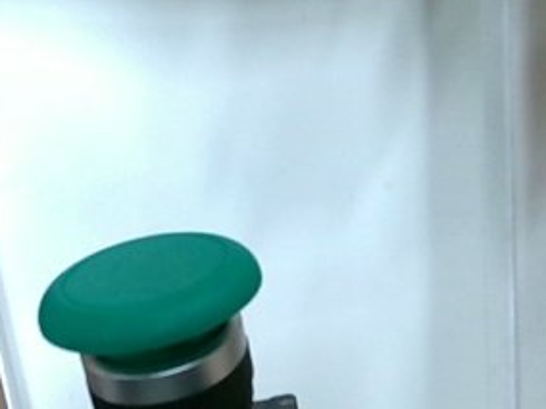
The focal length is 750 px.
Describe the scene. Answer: A green mushroom-shaped button with a silvery collar and a dark base rises from the bottom left, with a small dark piece beside it. Behind it is a mostly bare, pale surface with soft shadows and a bright patch at the upper left.
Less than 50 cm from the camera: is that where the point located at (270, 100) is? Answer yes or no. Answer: yes
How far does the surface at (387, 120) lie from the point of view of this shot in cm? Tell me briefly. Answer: The depth is 25.1 cm.
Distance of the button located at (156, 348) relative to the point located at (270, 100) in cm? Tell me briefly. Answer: I get 13.6 cm.
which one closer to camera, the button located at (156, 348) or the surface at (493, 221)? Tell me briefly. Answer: The button located at (156, 348), by the look of it.
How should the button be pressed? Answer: Push on the middle of its cap, straight along its tilted axis, with gentle, steady force.
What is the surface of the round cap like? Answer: Smooth and plain, with a faint rim
